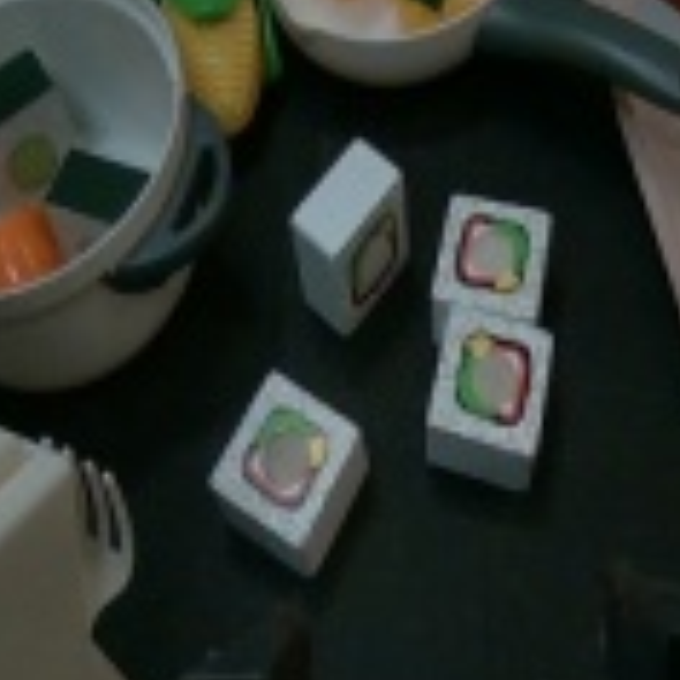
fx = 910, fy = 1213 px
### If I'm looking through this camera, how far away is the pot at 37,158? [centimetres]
35.7 centimetres

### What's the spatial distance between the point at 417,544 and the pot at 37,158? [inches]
7.0 inches

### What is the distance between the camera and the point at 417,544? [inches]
12.4 inches

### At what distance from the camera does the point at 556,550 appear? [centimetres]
30.7 centimetres

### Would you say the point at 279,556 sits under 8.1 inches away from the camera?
no

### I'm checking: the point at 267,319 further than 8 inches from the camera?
yes

